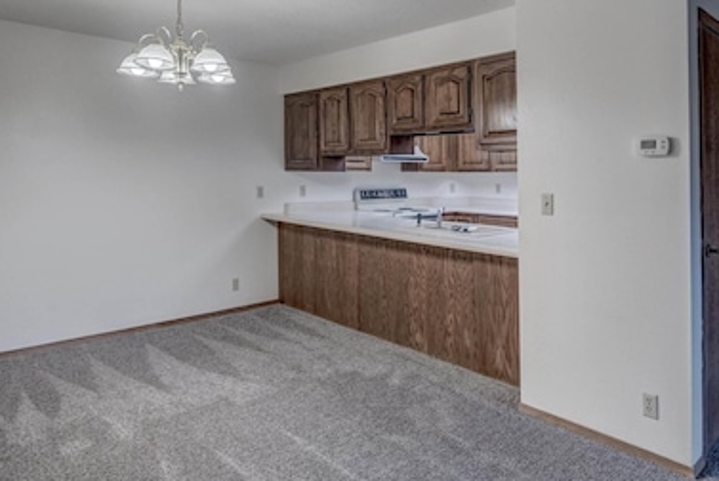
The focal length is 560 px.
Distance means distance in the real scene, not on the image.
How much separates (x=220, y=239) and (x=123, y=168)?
1054mm

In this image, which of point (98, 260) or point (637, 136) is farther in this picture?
point (98, 260)

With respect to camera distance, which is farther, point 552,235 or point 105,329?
point 105,329

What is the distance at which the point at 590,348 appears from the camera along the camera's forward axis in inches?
110

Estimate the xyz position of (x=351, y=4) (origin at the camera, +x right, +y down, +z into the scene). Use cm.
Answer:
(-4, -148, 339)

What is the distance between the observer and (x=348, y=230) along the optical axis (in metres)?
4.62

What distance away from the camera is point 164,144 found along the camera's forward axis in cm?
479

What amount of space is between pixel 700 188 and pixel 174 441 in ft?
9.05

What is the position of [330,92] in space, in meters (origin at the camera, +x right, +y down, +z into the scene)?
(-0.25, -1.34, 4.96)

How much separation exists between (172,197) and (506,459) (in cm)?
345

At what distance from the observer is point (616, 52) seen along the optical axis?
2516 mm

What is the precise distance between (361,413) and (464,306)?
102 cm

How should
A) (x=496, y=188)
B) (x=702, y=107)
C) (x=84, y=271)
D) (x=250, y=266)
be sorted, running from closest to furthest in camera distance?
(x=702, y=107)
(x=84, y=271)
(x=250, y=266)
(x=496, y=188)

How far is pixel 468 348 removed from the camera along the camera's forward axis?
376cm

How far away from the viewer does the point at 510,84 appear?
3392 millimetres

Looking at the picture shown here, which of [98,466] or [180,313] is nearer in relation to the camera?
[98,466]

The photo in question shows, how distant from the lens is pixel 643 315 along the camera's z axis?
2.58 m

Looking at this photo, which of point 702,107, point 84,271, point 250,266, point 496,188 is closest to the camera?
point 702,107

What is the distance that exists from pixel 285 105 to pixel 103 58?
1.71 m

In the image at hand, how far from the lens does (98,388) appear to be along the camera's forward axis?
360 centimetres

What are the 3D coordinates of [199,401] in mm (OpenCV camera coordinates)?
(-901, 898, 3394)

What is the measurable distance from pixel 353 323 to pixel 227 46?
2.52 meters

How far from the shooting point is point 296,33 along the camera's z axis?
13.6 ft
